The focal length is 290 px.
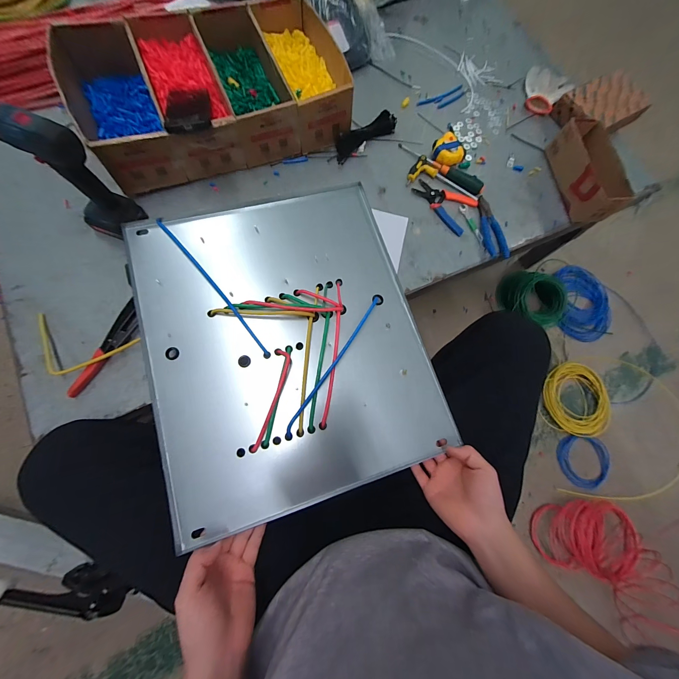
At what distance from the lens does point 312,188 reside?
2.110ft

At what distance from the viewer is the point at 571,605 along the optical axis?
1.158 ft

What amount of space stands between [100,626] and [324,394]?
3.057ft

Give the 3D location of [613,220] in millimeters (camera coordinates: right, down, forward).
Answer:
(1231, -534, 1281)

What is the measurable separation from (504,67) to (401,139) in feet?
1.501

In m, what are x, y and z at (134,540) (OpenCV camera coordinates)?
(-0.353, 0.347, 0.491)

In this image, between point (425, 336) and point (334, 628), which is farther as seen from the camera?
point (425, 336)

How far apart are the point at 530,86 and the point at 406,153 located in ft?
1.502

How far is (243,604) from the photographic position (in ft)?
1.135

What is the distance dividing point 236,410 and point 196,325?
0.153m

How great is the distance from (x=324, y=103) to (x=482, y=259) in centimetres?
47.0

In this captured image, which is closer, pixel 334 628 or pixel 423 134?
pixel 334 628

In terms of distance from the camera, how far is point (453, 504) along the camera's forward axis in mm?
401

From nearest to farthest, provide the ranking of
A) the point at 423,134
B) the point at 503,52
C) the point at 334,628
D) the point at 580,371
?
1. the point at 334,628
2. the point at 423,134
3. the point at 503,52
4. the point at 580,371

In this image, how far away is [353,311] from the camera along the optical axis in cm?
49.8

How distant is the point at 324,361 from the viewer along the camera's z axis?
1.525ft

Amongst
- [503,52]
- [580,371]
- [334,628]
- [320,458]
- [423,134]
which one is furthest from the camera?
[580,371]

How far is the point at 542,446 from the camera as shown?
1.004m

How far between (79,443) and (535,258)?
1468 mm

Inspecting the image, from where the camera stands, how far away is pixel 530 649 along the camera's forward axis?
258mm

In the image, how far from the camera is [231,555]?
38.5 centimetres

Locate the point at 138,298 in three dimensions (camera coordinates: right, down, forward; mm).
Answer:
(-321, -66, 456)

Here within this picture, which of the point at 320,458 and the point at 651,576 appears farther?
the point at 651,576
